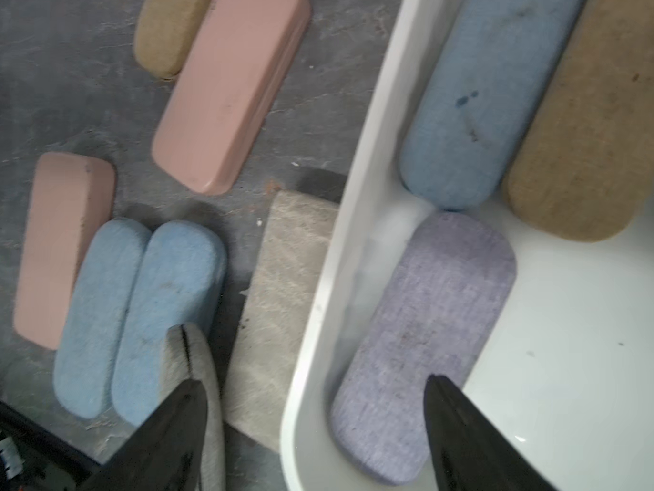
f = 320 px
In the camera picture, the vertical way to aim at the smooth pink case at (x=255, y=22) is up.
The left/right displacement of the smooth pink case at (x=255, y=22) relative to the tool tip is 0.045 metres left.
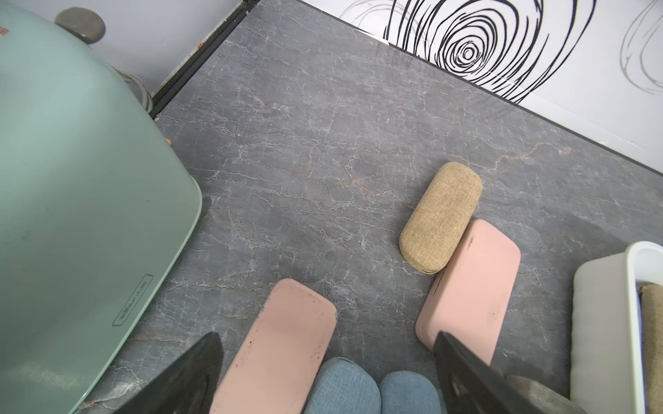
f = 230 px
The left/right displacement of the white bin at (x=602, y=278) relative to the tool tip is 0.322 metres right.
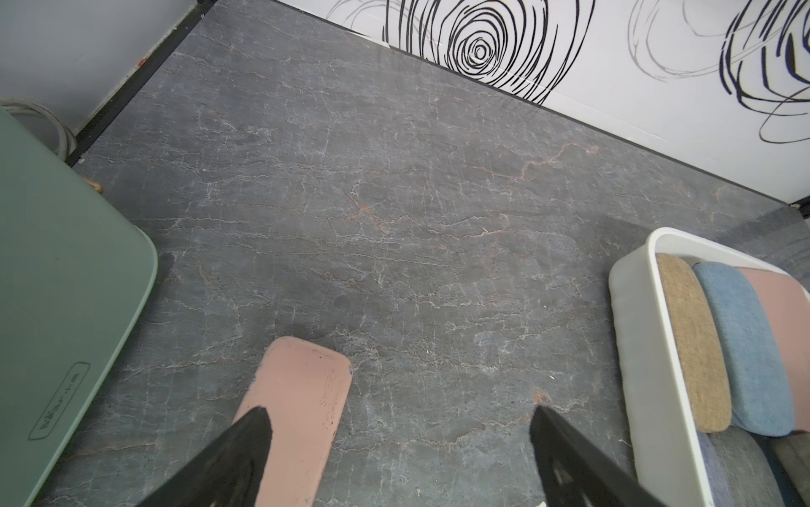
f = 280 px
The left/right displacement of the white storage box at (x=670, y=470) relative to the tool tip is 0.215 metres right.
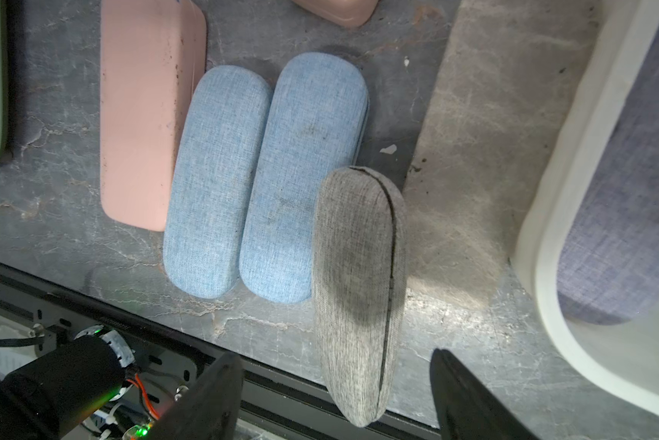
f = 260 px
The left/right displacement of the blue case at (x=319, y=106) relative to the tool tip is 0.012 metres left.
